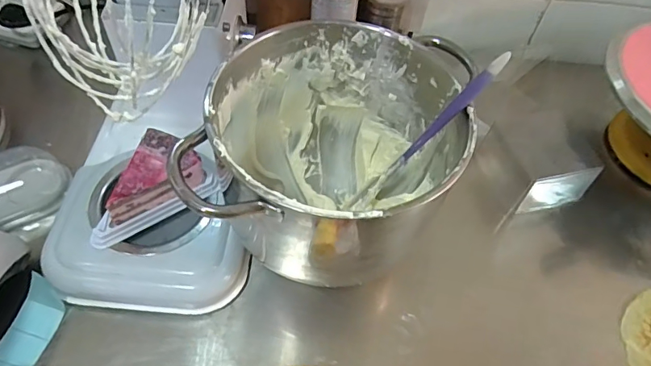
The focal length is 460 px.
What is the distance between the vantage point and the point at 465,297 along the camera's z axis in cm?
54.5

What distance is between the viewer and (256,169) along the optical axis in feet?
1.788

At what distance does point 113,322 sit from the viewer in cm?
49.7

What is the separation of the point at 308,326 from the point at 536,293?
0.917 feet

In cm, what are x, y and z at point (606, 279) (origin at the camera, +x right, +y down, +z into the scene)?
(37.1, 12.7, 62.3)

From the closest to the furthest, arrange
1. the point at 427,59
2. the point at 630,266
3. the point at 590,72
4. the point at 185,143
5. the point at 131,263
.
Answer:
the point at 185,143 < the point at 427,59 < the point at 131,263 < the point at 630,266 < the point at 590,72

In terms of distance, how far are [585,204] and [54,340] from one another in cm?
70.0

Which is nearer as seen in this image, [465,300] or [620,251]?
[465,300]

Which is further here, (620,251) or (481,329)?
(620,251)

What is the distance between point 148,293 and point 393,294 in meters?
0.303

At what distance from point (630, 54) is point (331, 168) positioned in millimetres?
402

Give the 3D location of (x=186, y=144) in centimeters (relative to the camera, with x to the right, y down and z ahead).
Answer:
(-11.4, -3.2, 37.9)

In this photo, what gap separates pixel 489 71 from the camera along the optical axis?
38.5 cm

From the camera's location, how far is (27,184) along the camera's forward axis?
0.548 metres

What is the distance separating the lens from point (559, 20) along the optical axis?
2.449 feet

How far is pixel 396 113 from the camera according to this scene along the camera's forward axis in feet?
1.735

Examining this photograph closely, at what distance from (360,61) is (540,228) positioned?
14.51 inches

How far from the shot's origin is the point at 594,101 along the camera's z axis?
71.6 cm

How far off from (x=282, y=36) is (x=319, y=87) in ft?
0.296

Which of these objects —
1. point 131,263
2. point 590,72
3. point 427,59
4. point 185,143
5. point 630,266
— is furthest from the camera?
point 590,72

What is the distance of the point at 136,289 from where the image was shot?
0.502 m

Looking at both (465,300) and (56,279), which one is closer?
(56,279)

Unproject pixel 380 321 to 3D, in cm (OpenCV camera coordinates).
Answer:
(7.1, 18.0, 60.8)
